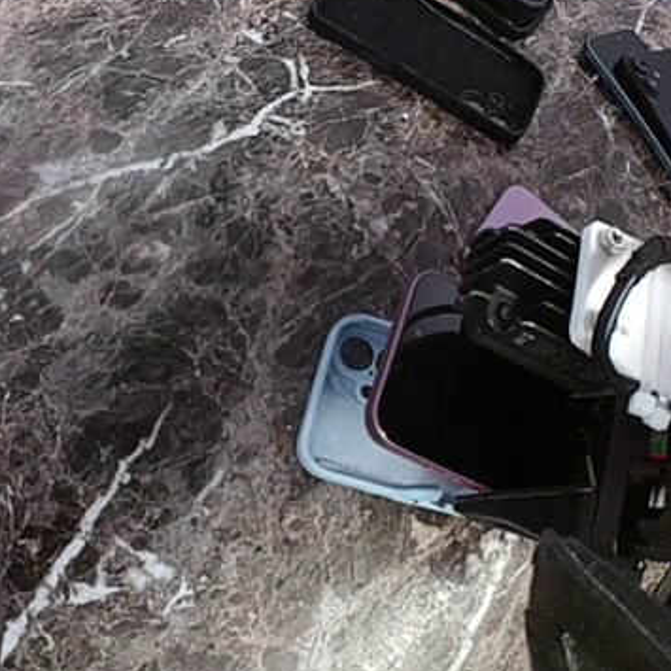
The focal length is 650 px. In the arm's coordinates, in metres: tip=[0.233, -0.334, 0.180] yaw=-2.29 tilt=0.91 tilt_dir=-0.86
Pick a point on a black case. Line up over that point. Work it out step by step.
Black case: at (411, 36)
Going straight down, the gripper lands at: (190, 572)
Gap right in the image ≈ 0.127 m
Gap up in the image ≈ 0.300 m
Image right, in the arm's axes = (cos(yaw), sin(yaw)) = (cos(-2.29), sin(-2.29)) = (-0.659, -0.752)
Image up, in the arm's axes = (-sin(yaw), cos(yaw)) = (0.752, -0.659)
Move = gap right × image right + gap up × image up = 0.127 × (-0.659, -0.752) + 0.300 × (0.752, -0.659) = (0.142, -0.293) m
New position = tip + move = (0.233, -0.334) + (0.142, -0.293) = (0.375, -0.627) m
Length of the move = √(0.142² + (-0.293)²) = 0.326 m
Lined up before moving (within 0.02 m)? 0.326 ≥ 0.02, so no
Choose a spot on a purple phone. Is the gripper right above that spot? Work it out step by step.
Purple phone: at (452, 405)
Going straight down, the gripper lands at: (190, 572)
Gap right in the image ≈ 0.085 m
Gap up in the image ≈ 0.056 m
Image right, in the arm's axes = (cos(yaw), sin(yaw)) = (cos(-2.29), sin(-2.29)) = (-0.659, -0.752)
Image up, in the arm's axes = (-sin(yaw), cos(yaw)) = (0.752, -0.659)
Move = gap right × image right + gap up × image up = 0.085 × (-0.659, -0.752) + 0.056 × (0.752, -0.659) = (-0.014, -0.101) m
New position = tip + move = (0.233, -0.334) + (-0.014, -0.101) = (0.219, -0.435) m
Length of the move = √((-0.014)² + (-0.101)²) = 0.102 m
Lined up (within 0.02 m)? 0.102 ≥ 0.02, so no
